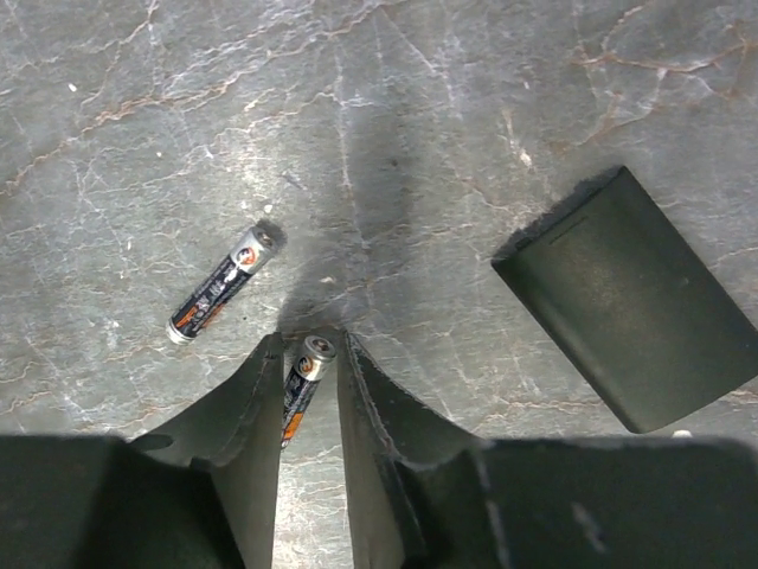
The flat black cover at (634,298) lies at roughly thirteen centimetres from the camera.
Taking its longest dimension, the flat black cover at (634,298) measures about six centimetres.
